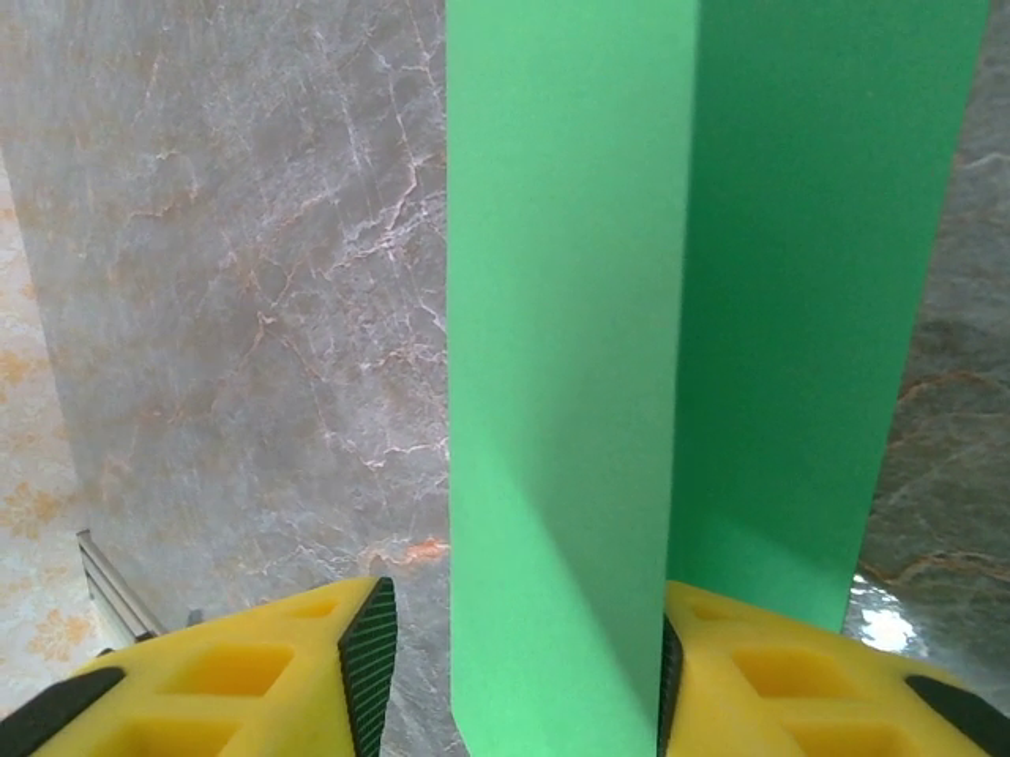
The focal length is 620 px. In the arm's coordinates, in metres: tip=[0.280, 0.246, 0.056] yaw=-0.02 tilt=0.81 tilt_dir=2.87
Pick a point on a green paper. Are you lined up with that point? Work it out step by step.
Green paper: pixel (829, 111)
Spot straight below the gripper: (659, 514)
Error right in the image ≈ 0.023 m
Error up in the image ≈ 0.071 m
Image right, in the arm's axes = (cos(yaw), sin(yaw)) = (cos(-0.02), sin(-0.02)) = (1.000, -0.020)
Image up, in the arm's axes = (-sin(yaw), cos(yaw)) = (0.020, 1.000)
Move = error right · image right + error up · image up = 0.023 · (1.000, -0.020) + 0.071 · (0.020, 1.000) = (0.024, 0.071) m
Target = tip + move = (0.280, 0.246) + (0.024, 0.071) = (0.304, 0.317) m
Distance to move = √(0.024² + 0.071²) = 0.075 m
Lined up (within 0.02 m)? 0.075 ≥ 0.02, so no
